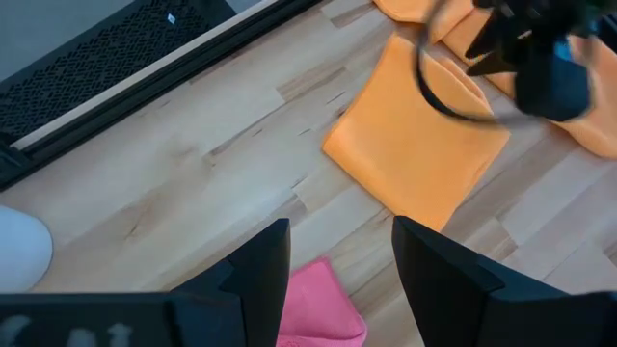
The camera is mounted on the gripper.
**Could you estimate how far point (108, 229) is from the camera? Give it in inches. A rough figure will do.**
14 in

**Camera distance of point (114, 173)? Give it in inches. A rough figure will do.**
14 in

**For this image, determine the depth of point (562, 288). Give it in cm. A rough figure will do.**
36 cm

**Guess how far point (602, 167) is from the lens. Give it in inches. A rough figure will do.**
15 in

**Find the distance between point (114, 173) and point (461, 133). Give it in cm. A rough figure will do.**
42 cm

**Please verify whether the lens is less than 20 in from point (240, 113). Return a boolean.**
true

